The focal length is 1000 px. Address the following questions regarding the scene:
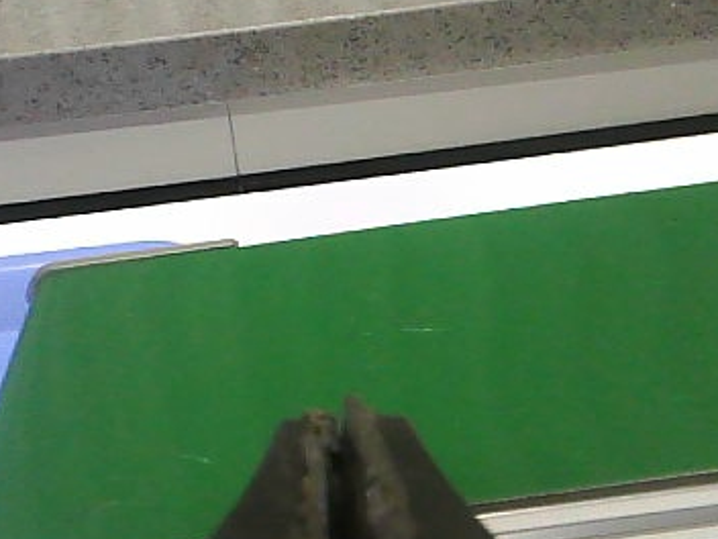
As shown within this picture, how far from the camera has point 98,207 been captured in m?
0.57

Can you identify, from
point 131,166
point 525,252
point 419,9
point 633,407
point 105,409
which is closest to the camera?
point 633,407

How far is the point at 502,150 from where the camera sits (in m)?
0.57

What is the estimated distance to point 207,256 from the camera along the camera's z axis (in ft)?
1.21

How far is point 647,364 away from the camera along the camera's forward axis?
0.956 feet

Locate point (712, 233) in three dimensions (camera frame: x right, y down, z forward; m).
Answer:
(0.122, -0.012, 0.349)

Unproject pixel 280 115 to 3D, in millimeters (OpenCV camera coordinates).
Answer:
(-43, -85, 548)

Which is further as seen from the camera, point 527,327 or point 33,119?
point 33,119

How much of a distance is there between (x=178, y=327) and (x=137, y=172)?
0.818ft

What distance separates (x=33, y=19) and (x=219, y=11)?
11.0cm

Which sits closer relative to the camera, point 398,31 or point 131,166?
point 398,31

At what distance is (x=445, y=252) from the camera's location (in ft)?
1.17

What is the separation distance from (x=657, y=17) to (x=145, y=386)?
0.36 metres

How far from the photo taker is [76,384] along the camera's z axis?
0.31 metres

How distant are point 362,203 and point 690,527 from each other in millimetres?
307

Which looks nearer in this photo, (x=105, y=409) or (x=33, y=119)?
(x=105, y=409)

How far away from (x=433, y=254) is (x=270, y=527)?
0.879 ft

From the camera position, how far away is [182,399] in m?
0.30

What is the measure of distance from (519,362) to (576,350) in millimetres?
18

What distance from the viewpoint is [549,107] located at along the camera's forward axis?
22.16 inches

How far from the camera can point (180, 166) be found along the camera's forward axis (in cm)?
56.2

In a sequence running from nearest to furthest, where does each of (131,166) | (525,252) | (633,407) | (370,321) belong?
(633,407) → (370,321) → (525,252) → (131,166)

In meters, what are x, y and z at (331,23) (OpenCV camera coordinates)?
(-0.014, -0.128, 0.517)
